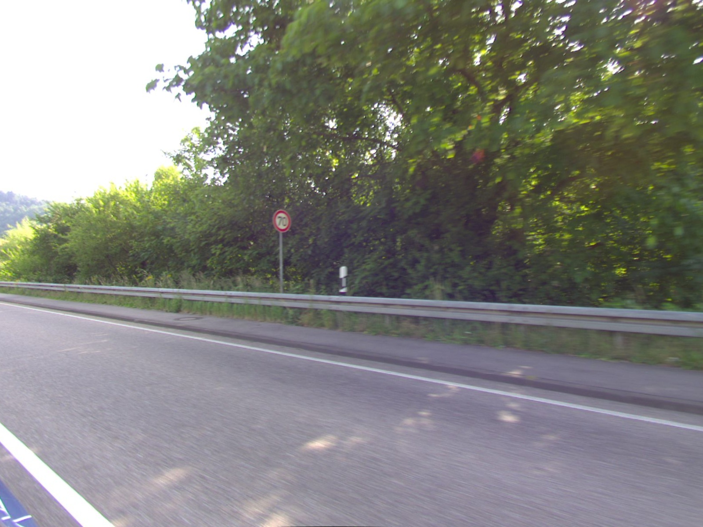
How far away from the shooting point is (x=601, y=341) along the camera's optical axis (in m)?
6.45

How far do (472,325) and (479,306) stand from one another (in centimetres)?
33

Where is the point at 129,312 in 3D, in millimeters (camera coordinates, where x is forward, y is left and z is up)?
(14467, 7474, -1582)

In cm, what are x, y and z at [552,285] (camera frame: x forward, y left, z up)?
(844, -378, -40)

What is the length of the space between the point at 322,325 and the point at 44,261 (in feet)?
74.8

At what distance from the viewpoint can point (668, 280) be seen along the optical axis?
828 centimetres

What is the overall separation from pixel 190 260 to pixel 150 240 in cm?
463

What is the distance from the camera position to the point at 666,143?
25.5 ft

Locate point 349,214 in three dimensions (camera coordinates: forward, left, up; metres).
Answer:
(11.03, 0.05, 1.20)

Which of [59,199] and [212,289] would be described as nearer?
[212,289]

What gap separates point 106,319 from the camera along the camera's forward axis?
1321 cm

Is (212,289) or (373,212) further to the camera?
(212,289)

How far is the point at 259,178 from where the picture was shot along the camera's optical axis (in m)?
14.5

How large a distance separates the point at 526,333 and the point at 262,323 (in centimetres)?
606

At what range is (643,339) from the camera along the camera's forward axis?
631 cm

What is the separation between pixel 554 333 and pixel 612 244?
2.88 meters

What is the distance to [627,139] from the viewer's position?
687 centimetres

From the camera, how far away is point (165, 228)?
56.2 feet

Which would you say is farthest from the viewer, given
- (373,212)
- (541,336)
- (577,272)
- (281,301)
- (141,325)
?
(141,325)

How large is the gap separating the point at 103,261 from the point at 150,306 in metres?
7.97

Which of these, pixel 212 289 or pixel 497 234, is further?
pixel 212 289

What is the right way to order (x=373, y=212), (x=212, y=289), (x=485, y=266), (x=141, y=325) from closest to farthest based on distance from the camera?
(x=485, y=266) → (x=373, y=212) → (x=141, y=325) → (x=212, y=289)

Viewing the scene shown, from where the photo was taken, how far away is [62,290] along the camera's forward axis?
21.1 metres
